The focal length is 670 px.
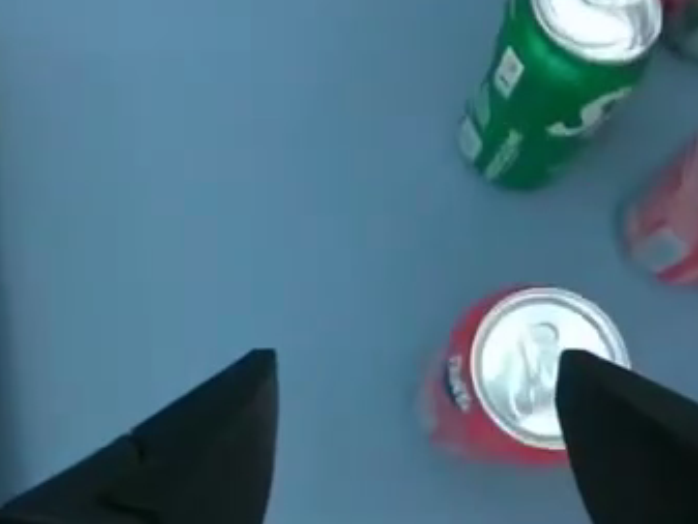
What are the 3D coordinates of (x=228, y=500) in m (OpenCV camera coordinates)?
(-0.014, 0.028, 0.079)

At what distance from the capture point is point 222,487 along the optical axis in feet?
0.252

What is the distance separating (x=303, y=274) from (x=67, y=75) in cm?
18.0

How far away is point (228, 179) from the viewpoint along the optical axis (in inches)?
14.51

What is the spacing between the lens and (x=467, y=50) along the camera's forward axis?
396 mm

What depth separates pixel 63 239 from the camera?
35.6 cm

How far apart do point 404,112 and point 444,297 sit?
0.110 m

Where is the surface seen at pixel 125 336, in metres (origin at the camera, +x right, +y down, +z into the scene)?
(-0.114, 0.038, 0.342)

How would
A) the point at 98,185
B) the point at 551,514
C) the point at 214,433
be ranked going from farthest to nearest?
the point at 98,185 > the point at 551,514 > the point at 214,433

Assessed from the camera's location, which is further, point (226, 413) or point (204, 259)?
point (204, 259)

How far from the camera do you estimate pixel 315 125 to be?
1.244ft

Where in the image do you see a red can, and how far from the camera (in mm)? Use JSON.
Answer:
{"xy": [518, 377], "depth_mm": 223}

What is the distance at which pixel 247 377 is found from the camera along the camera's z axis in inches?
3.70

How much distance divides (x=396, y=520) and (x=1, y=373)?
20.9 cm

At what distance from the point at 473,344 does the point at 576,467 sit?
0.128 m

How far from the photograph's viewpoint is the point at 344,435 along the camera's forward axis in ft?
1.091

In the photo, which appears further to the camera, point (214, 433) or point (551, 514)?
point (551, 514)

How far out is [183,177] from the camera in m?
0.368
